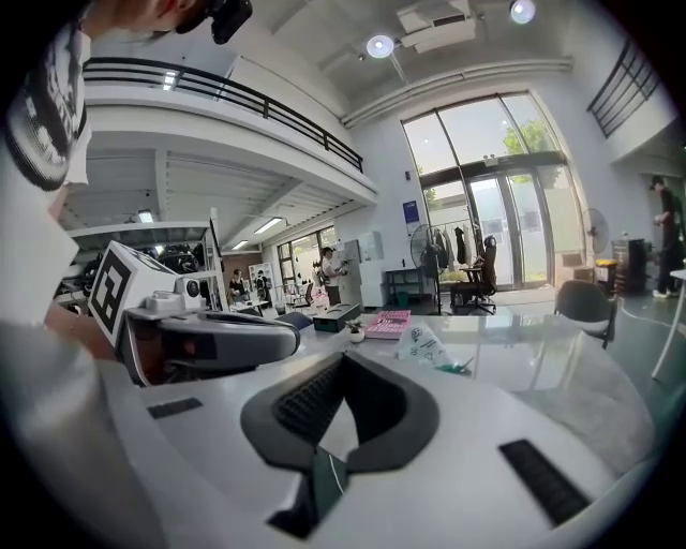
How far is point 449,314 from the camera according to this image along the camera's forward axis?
7.550 feet

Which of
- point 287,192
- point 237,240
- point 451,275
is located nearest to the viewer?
point 287,192

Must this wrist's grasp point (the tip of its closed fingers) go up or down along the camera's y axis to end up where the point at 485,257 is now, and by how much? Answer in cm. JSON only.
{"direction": "up", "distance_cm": 23.9}

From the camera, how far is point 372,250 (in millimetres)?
3479

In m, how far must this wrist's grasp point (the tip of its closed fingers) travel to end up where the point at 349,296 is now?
3.789

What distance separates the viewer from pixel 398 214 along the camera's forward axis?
329.4 centimetres

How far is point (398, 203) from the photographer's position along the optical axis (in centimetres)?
325.6

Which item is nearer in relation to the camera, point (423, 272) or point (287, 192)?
point (287, 192)

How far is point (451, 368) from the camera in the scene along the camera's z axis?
0.330m

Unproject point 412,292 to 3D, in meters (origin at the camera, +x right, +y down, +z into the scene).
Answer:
(1.453, 0.458, 3.241)

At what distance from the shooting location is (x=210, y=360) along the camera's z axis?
0.080 m

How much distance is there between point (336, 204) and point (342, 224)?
0.550 metres

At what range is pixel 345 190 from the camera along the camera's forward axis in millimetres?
2698

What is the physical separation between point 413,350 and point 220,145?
2076mm

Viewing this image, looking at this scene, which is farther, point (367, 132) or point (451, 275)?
point (367, 132)

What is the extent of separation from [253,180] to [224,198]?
0.775 m

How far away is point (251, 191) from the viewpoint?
8.123ft

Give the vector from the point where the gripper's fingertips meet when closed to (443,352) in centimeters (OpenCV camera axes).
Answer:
(27.6, 16.7, 26.0)

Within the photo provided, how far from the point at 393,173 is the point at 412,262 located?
2023mm

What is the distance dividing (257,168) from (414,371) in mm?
2721

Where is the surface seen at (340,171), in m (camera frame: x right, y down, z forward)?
(-0.053, -1.688, 2.477)

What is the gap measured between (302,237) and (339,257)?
1566 millimetres

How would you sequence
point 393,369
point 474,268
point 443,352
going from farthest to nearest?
point 474,268
point 443,352
point 393,369

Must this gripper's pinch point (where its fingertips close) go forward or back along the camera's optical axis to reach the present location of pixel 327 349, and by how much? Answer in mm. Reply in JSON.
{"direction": "forward", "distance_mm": 477}

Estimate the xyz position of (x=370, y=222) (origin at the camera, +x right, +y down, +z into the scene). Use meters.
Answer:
(0.635, -1.137, 3.689)

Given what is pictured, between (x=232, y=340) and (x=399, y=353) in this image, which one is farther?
(x=399, y=353)

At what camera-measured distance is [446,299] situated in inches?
115.60
